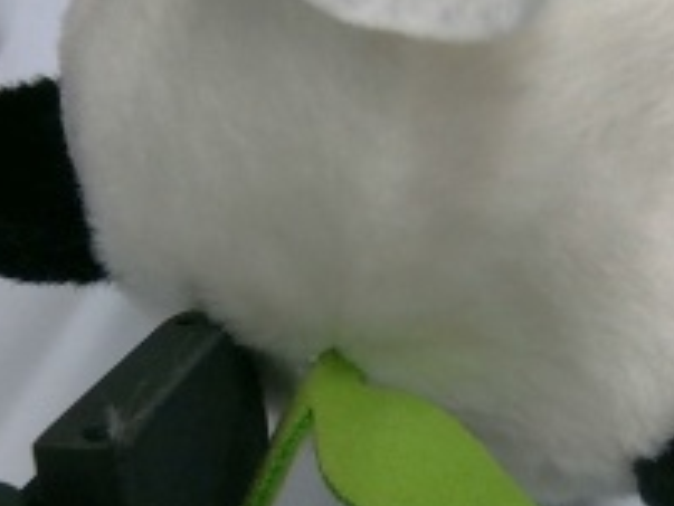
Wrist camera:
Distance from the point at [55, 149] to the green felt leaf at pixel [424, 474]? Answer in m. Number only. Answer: 0.057
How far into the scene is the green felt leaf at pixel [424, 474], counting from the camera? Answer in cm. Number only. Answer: 6.9
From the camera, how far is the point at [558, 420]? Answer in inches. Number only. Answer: 2.8
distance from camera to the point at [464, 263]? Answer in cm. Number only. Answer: 6.8
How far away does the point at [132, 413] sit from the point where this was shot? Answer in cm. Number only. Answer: 7.0
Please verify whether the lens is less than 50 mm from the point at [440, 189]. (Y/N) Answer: N.
